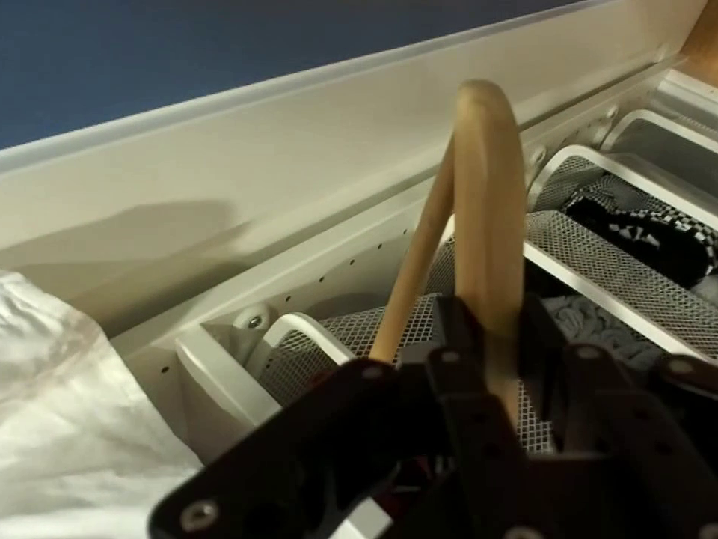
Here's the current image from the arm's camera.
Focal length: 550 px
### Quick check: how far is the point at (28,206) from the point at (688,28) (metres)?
0.956 metres

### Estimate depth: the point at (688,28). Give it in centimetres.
84.1 centimetres

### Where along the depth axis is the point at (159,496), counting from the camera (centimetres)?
24.6 centimetres

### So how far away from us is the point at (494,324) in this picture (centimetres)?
14.7 centimetres

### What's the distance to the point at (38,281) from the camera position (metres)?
0.277 metres

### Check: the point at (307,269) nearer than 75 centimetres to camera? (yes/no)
Yes

